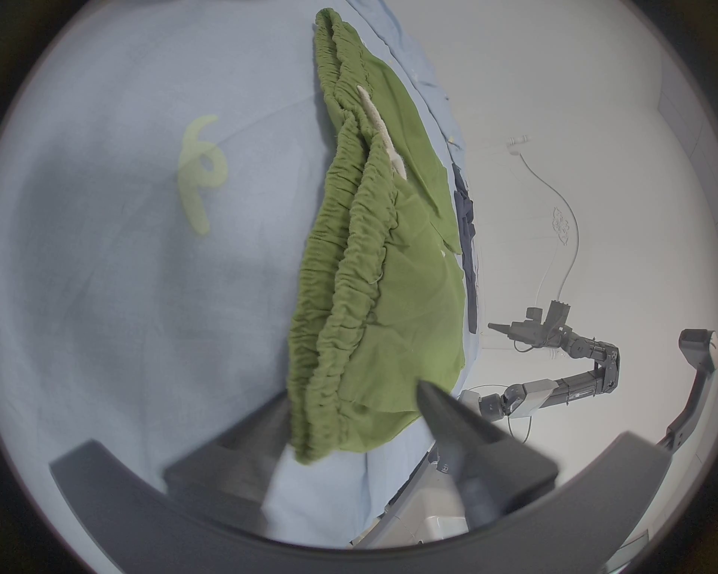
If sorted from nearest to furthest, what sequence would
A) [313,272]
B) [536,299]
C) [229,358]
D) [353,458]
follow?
[229,358] → [313,272] → [353,458] → [536,299]

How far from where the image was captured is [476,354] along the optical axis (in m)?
0.863

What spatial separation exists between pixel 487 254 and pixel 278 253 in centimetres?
123.8

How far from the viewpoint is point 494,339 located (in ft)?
3.032

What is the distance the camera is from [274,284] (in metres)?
0.083

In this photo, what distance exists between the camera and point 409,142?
17.1 centimetres

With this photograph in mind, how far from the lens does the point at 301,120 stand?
0.094 meters

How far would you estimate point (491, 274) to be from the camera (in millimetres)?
988

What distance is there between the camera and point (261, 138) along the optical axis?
0.244 ft

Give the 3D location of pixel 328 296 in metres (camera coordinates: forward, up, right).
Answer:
(0.088, -0.004, -0.014)

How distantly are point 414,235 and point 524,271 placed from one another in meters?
1.158

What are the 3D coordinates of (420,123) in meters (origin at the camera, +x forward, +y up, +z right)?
(0.169, 0.181, 0.068)

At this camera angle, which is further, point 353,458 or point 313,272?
point 353,458

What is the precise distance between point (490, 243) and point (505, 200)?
0.305m

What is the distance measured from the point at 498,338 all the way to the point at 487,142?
1365mm

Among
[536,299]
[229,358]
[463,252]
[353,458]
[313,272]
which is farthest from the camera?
[536,299]

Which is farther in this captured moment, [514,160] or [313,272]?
[514,160]

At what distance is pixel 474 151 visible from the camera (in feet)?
3.628

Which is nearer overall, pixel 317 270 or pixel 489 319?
pixel 317 270

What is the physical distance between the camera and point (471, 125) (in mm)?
1136

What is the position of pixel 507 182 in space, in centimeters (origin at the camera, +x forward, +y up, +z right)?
(95.4, 67.0, 94.9)

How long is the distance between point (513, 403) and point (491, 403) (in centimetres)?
6.5

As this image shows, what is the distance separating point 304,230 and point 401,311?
0.233 feet
